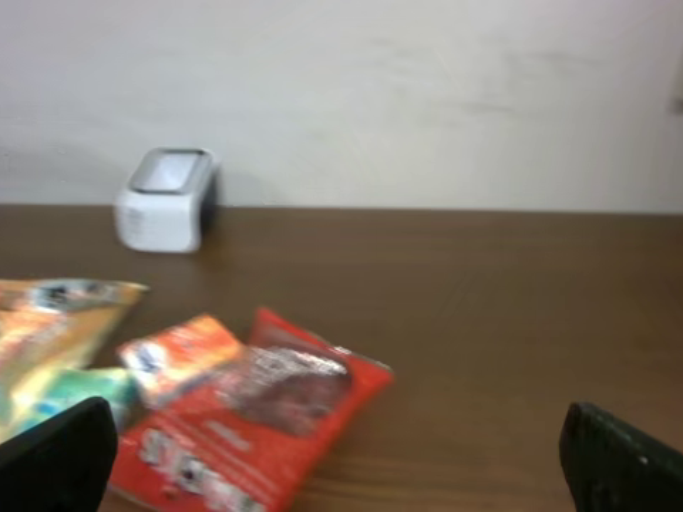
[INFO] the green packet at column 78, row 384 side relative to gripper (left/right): Left
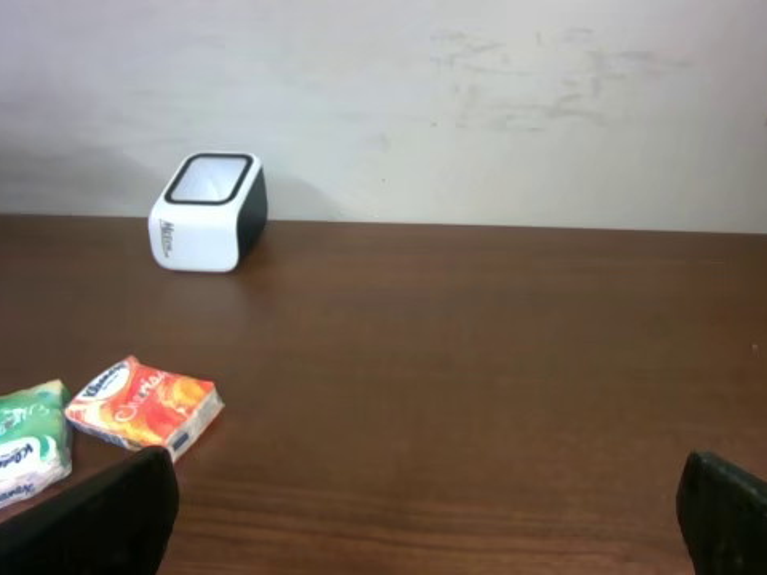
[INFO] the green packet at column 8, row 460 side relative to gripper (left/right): Left
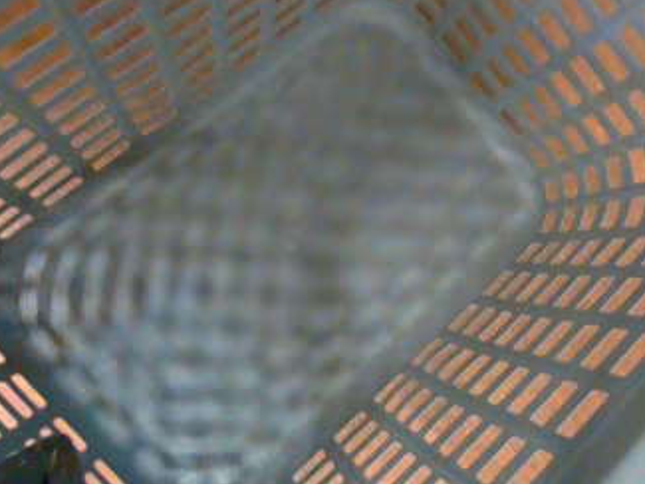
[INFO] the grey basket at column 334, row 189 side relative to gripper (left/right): Left
